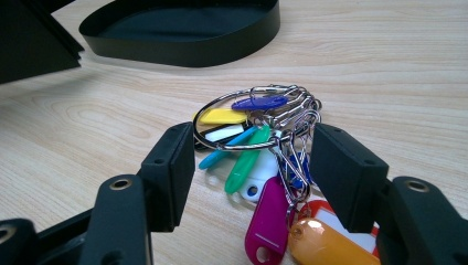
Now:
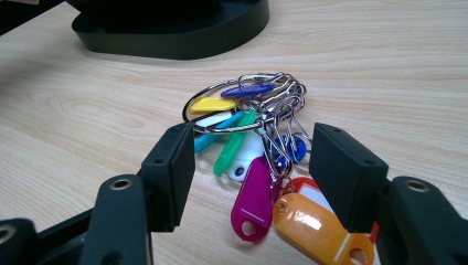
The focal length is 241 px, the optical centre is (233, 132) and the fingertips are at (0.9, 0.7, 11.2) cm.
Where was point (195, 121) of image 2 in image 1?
[205, 134]
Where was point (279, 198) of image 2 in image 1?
[295, 222]
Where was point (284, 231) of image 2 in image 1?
[299, 257]
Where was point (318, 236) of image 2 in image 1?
out of view
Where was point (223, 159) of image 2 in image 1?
[235, 177]
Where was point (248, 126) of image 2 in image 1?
[263, 144]
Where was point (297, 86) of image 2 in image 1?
[312, 101]
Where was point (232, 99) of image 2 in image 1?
[243, 112]
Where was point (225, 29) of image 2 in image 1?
[236, 36]
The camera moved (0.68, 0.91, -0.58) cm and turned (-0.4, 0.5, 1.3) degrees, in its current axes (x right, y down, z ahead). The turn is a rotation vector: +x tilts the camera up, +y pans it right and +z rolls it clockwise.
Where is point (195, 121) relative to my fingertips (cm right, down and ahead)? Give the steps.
Match in image 1: (205, 134)
Lens distortion: small
With the camera's turn undone = (205, 134) rotated by (0.4, -0.5, -1.3) degrees = (203, 133)
Shift in y = 133 - 121 = 12 px
Pixels from centre = 133 - 132 = 1 px
Depth = (focal length * move down - pixels from centre * move ahead) / shift = (241 * 0.91 - 1 * (-0.58)) / 12 = (219.31 - (-0.58)) / 12 = 219.89 / 12 = 18.3 cm
Right of the camera = (x - centre x) * depth / focal length = (195 - 233) * 18.3 / 241 = -2.9 cm
Down from the camera = (y - centre y) * depth / focal length = (121 - 132) * 18.3 / 241 = -0.8 cm
From the fingertips = (right, down, depth) - fingertips = (-2.9, -0.8, 18.3) - (0.9, 0.7, 11.2) = (-3.8, -1.5, 7.1) cm
Between the fingers? no
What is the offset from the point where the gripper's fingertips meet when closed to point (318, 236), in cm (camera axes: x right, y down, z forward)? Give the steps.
Match in image 1: out of view, so can't triangulate
Estimated depth: about 10.8 cm
Right of the camera = (x - centre x) * depth / focal length = (318 - 233) * 10.8 / 241 = 3.8 cm
Down from the camera = (y - centre y) * depth / focal length = (236 - 132) * 10.8 / 241 = 4.7 cm
From the fingertips = (right, down, depth) - fingertips = (3.8, 4.7, 10.8) - (0.9, 0.7, 11.2) = (2.9, 4.0, -0.4) cm
Between the fingers? no
